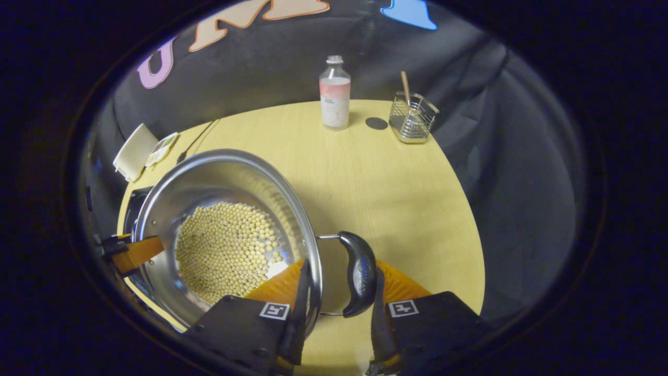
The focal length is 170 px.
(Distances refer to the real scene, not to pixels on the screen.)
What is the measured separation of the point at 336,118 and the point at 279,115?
0.602ft

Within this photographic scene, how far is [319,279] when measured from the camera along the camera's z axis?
10.4 cm

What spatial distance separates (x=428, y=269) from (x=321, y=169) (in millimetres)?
263

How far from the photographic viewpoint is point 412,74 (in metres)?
0.333

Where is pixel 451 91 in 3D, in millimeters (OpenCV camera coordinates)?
(400, -391, 368)

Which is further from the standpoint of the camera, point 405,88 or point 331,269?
point 405,88

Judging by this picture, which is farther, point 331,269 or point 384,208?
point 384,208

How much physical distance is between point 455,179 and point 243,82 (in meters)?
0.604

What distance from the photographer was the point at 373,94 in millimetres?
429

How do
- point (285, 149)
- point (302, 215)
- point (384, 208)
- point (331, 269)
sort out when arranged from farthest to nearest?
point (285, 149) > point (384, 208) > point (331, 269) > point (302, 215)

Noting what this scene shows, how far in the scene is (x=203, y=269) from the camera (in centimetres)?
15.5

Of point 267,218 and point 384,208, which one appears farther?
point 384,208

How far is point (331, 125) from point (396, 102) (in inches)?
6.32

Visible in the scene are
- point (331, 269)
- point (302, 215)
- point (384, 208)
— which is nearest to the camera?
point (302, 215)

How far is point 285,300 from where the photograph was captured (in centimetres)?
7.1

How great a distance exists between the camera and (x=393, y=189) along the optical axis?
0.905 ft

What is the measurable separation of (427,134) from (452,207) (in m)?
0.187

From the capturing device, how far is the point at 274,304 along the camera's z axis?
0.202 ft

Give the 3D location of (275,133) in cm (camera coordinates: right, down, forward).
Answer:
(-14.1, -15.6, 35.7)

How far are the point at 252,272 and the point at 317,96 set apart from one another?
20.01 inches

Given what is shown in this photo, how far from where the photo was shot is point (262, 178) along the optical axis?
0.489 feet

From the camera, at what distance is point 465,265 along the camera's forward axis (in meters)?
0.193

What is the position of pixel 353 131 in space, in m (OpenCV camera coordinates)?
(0.043, -0.158, 0.359)
